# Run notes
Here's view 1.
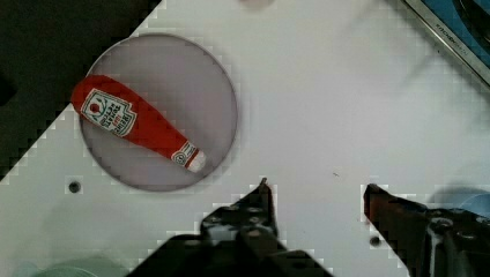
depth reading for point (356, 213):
57.7 cm
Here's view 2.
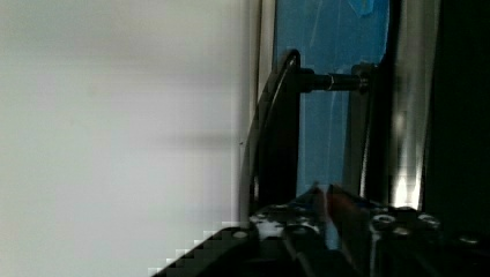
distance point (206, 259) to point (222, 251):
0.6 cm
